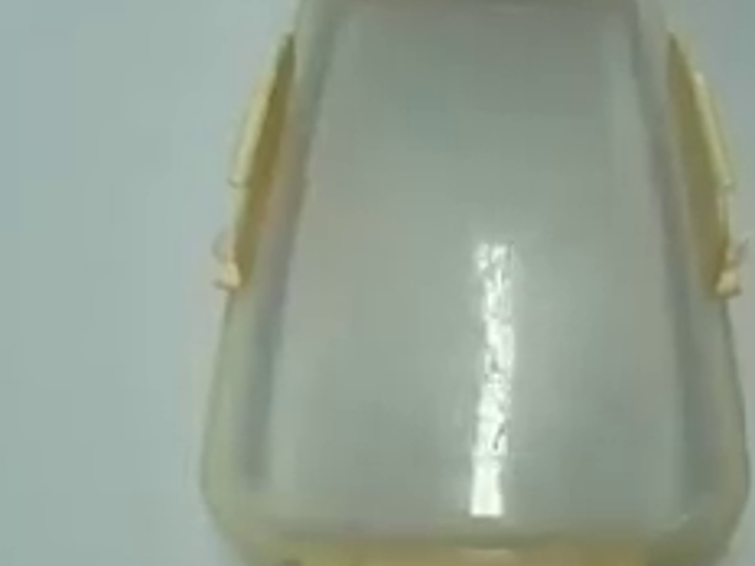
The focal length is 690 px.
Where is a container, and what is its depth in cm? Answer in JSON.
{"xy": [480, 424], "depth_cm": 13.2}
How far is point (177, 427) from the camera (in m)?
0.140
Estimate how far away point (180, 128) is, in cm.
18.3
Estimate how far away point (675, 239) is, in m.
0.152
